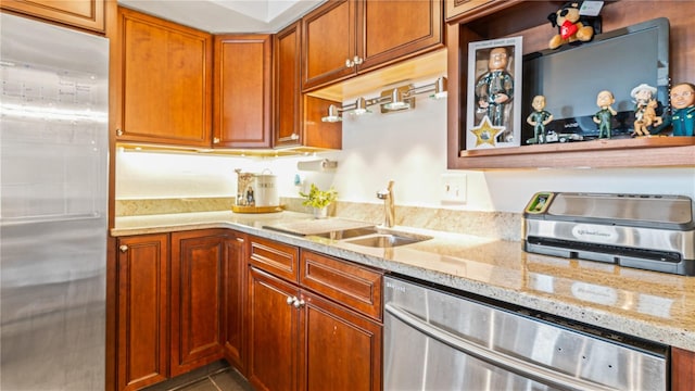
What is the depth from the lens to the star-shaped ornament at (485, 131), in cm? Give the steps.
Edge pixels: (491, 122), (475, 147)
True span across the line of sight ~ 10.9 cm
Span in pixels = sqrt((491 - 475)**2 + (147 - 122)**2) = 30 px
Focal length ~ 340 px
Depth = focal length * true span / span in pixels = 340 * 10.9 / 30 = 123.5 cm
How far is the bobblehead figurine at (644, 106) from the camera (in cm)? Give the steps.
Edge pixels: (644, 83), (647, 135)
True span across the line of sight ~ 15.3 cm
Span in pixels = sqrt((647 - 644)**2 + (135 - 83)**2) = 52 px
Depth = focal length * true span / span in pixels = 340 * 15.3 / 52 = 100.0 cm
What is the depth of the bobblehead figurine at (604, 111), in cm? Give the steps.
Edge pixels: (609, 91), (600, 139)
True span across the line of sight ~ 15.3 cm
Span in pixels = sqrt((609 - 600)**2 + (139 - 91)**2) = 49 px
Depth = focal length * true span / span in pixels = 340 * 15.3 / 49 = 106.2 cm
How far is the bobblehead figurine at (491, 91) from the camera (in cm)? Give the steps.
Edge pixels: (494, 47), (494, 125)
True span across the line of sight ~ 29.1 cm
Span in pixels = 125 - 47 = 78 px
Depth = focal length * true span / span in pixels = 340 * 29.1 / 78 = 126.8 cm
